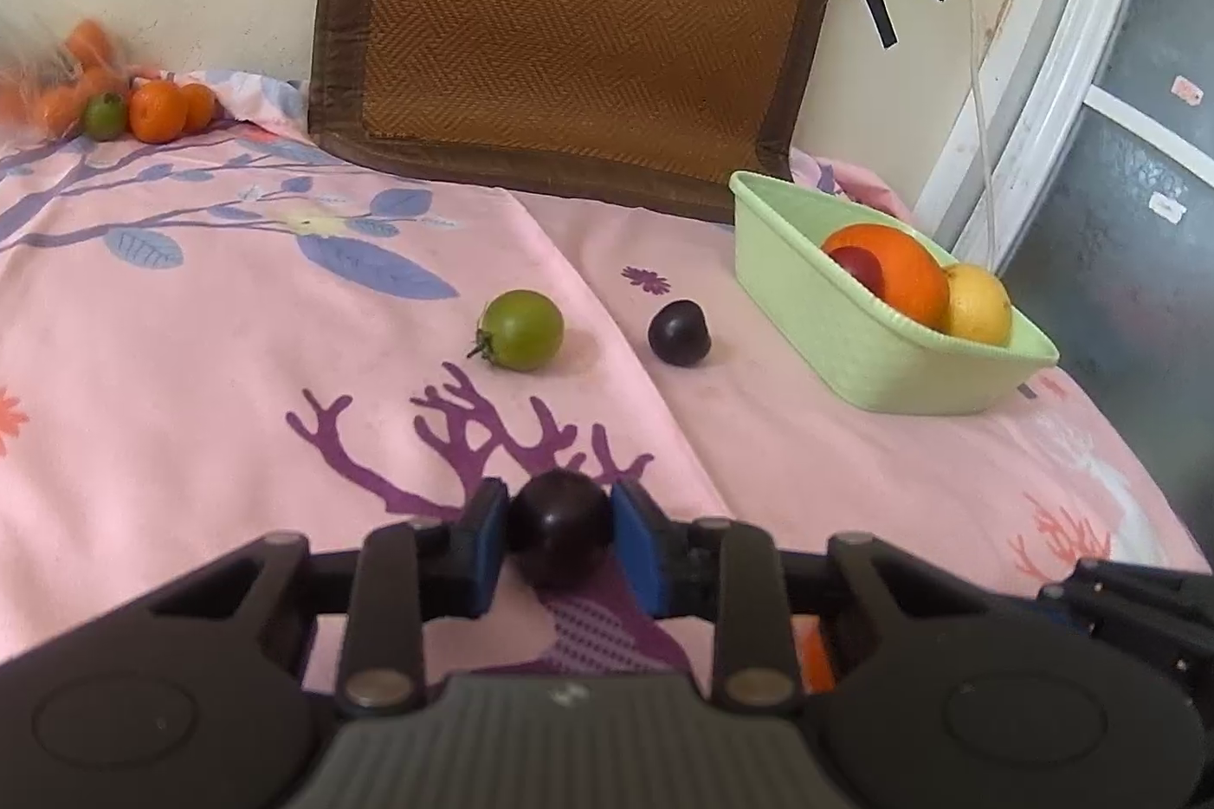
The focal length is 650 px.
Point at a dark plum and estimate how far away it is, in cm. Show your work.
Pixel: (558, 525)
Edges: (521, 489), (592, 561)
Size in pixels = sqrt((592 - 521)^2 + (561 - 489)^2) = 101 px
Actual size: about 2.2 cm
Depth = focal length * actual size / size in pixels = 650 * 2.2 / 101 = 14.2 cm
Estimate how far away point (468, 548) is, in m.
0.11
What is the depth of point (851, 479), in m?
0.23
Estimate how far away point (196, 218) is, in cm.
24.3
